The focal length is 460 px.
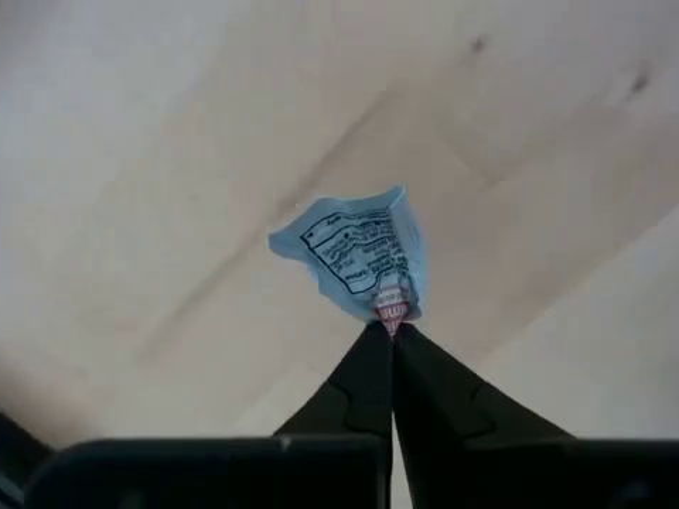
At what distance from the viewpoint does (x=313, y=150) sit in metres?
0.151

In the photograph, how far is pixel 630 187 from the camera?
0.477 ft

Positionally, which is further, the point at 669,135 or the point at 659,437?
the point at 659,437

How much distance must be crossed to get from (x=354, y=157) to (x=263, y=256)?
1.86 inches

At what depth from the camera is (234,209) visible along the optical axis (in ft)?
0.522

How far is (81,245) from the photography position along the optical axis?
16.8cm

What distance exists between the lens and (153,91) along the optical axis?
0.149 m

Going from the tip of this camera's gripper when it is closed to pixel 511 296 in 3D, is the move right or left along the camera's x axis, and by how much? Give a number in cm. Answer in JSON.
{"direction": "right", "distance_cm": 4.9}

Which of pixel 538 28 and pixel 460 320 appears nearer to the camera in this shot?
pixel 538 28

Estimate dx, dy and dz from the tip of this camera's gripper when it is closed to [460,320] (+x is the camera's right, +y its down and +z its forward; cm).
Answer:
(3.2, 0.4, 5.5)

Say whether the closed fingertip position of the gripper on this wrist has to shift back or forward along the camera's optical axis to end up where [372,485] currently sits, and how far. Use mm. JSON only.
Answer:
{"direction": "back", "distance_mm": 74}

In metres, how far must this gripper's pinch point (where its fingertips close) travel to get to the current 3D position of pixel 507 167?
0.075

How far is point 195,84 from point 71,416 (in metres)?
0.146

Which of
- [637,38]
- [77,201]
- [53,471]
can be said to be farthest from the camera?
[77,201]

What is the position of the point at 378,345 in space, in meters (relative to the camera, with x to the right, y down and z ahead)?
(0.008, 0.018, 0.092)

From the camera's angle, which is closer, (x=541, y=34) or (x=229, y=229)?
(x=541, y=34)

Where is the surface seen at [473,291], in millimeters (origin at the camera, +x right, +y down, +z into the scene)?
(47, 13, 160)

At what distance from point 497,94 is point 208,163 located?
0.314ft

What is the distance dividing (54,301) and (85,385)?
1.46 inches

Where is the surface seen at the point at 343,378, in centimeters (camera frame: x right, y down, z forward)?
(0.1, 2.1, 7.6)

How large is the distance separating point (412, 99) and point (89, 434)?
186 millimetres

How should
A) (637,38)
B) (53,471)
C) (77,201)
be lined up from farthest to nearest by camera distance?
(77,201) → (637,38) → (53,471)

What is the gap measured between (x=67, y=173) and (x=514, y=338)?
16.9 cm

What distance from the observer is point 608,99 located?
5.45 inches

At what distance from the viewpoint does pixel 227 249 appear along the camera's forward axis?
16.4 cm

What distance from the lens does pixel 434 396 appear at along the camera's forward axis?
0.070 meters

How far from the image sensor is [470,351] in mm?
167
